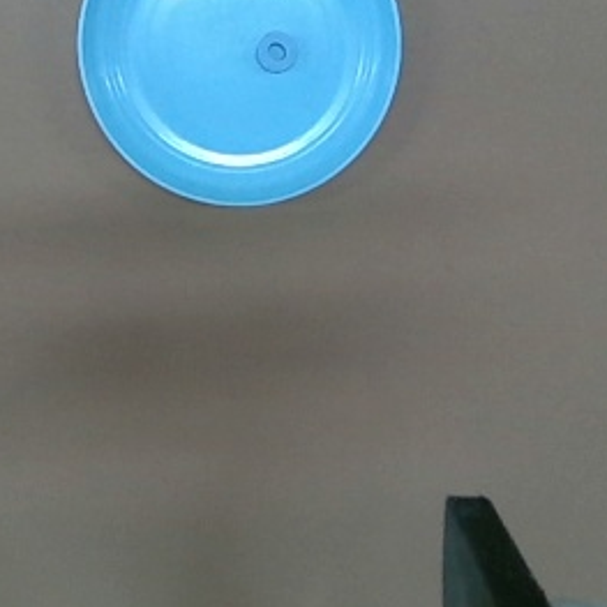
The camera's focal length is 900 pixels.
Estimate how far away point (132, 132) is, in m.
0.563
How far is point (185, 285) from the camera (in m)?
0.602
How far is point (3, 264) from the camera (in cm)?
59.4
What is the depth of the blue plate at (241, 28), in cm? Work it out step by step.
True size ≈ 19.6 cm
Edge pixels: (79, 43), (400, 43)
Size in the image = 400 - 79 = 321 px
Depth = focal length · true size / size in the image = 900 · 19.6 / 321 = 55.0 cm
